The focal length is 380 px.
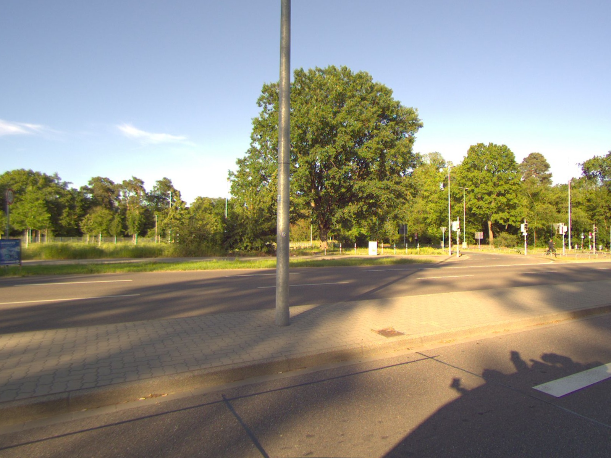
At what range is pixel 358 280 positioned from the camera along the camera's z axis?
1139 centimetres

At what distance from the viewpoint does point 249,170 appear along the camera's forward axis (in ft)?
151

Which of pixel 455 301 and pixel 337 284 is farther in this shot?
pixel 337 284

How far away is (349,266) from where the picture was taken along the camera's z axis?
55.3 feet

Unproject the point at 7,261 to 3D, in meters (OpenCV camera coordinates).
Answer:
(-10.65, 1.11, 13.92)

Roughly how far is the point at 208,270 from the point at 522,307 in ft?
37.6

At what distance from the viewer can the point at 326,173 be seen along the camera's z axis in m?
40.6

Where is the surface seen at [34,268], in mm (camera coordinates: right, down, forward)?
(-9986, 1388, 14306)

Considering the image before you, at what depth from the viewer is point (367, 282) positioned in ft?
36.8

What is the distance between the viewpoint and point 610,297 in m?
8.16

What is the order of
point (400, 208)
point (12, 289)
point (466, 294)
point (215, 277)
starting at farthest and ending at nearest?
point (400, 208)
point (215, 277)
point (12, 289)
point (466, 294)

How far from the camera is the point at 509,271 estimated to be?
14758mm

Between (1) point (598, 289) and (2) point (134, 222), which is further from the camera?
(2) point (134, 222)

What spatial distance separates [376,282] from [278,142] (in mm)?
6626

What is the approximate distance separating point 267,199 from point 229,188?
1670 centimetres

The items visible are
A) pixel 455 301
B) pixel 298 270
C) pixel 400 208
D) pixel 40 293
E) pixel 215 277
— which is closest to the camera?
pixel 455 301

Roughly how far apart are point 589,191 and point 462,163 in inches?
1034

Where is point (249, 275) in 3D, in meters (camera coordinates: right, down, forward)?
(-1.89, 1.50, 12.82)

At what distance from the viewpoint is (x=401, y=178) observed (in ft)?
127

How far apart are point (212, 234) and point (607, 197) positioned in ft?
250

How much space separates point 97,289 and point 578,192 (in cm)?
9123

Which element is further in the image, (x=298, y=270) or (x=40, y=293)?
(x=298, y=270)

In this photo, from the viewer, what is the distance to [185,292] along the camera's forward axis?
8.86 meters
